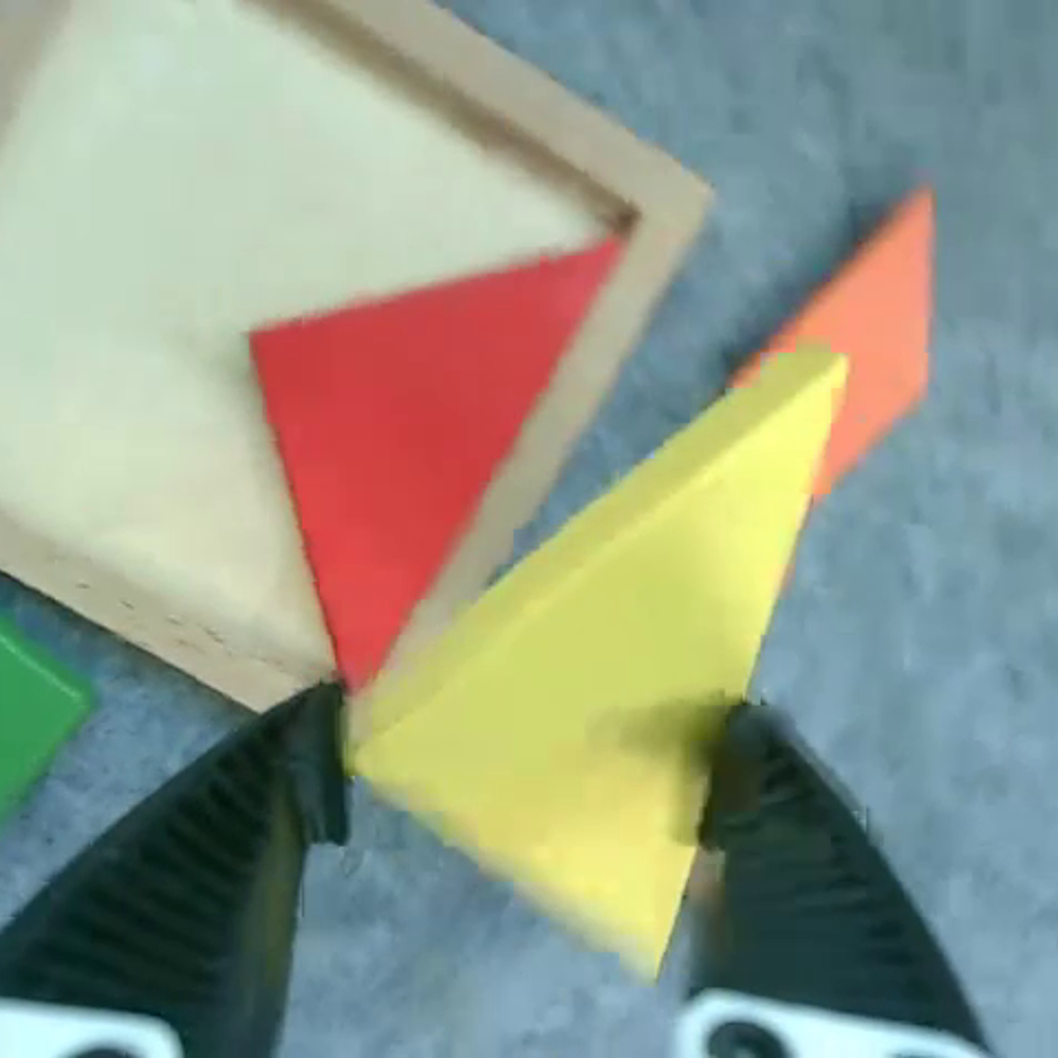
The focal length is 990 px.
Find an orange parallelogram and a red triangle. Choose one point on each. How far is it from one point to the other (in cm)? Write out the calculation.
Orange parallelogram: at (860, 331), depth ≈ 17.8 cm
Red triangle: at (397, 452), depth ≈ 17.7 cm
Gap across the image ≈ 8.6 cm
Depth gap = 17.8 − 17.7 = 0.1 cm
Straight-line distance = √(gap across the image² + depth gap²) = √(8.6² + 0.1²) = 8.6 cm
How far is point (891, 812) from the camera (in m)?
0.20
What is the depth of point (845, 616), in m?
0.19
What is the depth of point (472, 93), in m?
0.17
